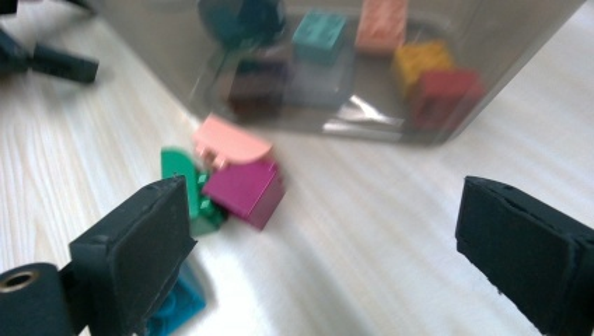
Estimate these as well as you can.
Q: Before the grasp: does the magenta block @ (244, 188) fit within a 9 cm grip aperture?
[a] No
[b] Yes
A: b
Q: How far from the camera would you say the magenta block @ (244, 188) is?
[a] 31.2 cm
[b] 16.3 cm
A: b
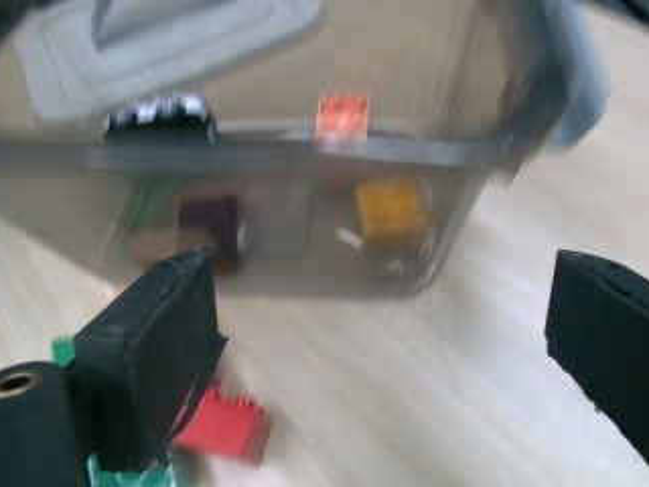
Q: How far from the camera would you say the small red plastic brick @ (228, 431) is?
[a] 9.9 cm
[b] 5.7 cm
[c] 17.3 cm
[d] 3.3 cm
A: c
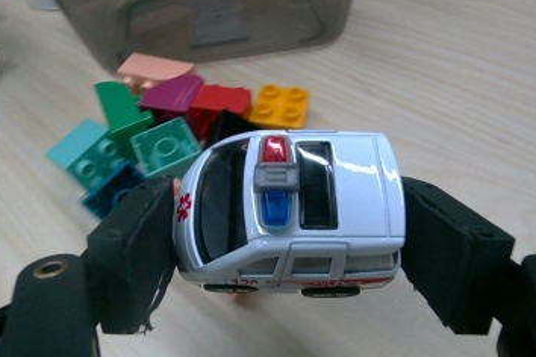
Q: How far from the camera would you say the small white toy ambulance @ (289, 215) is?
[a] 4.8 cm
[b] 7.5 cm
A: b
